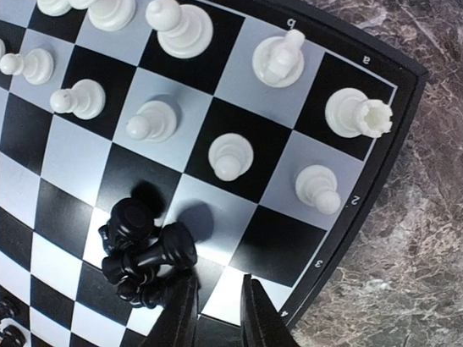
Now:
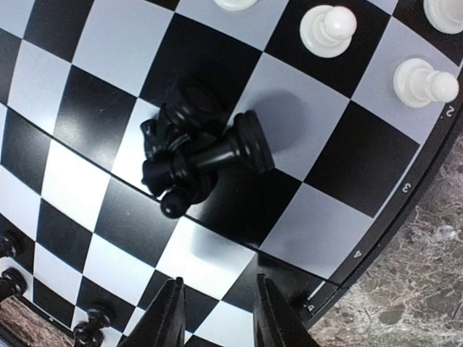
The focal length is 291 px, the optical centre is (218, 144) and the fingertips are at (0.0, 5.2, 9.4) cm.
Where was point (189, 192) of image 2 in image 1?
[136, 283]
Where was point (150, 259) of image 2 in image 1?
[121, 320]
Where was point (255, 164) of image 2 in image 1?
[179, 265]
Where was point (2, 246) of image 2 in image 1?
[1, 310]
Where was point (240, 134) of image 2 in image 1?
[164, 244]
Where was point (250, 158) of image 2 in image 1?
[174, 261]
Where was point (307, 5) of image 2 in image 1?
[216, 132]
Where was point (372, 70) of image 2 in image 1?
[276, 178]
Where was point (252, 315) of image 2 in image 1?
out of view
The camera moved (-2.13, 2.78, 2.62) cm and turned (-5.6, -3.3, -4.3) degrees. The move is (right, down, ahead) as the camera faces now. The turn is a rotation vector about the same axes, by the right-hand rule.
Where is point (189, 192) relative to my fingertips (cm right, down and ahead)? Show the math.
Match in image 1: (136, 283)
Lens distortion: too large to triangulate
Depth ≈ 8.6 cm
Right of the camera = (x - centre x) × depth / focal length = (189 - 218) × 8.6 / 291 = -0.9 cm
Down from the camera = (y - centre y) × depth / focal length = (192 - 144) × 8.6 / 291 = 1.4 cm
Offset = (right, down, depth) - fingertips = (-0.9, 1.4, 8.6) - (0.0, 5.2, 9.4) = (-0.9, -3.8, -0.8) cm
Between the fingers? no
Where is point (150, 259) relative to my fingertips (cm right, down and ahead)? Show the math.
Match in image 1: (121, 320)
Lens distortion: too large to triangulate
Depth ≈ 11.4 cm
Right of the camera ≈ -2.9 cm
Down from the camera ≈ 4.9 cm
Offset = (right, down, depth) - fingertips = (-2.9, 4.9, 11.4) - (0.0, 5.2, 9.4) = (-2.9, -0.3, 2.0) cm
Between the fingers? no
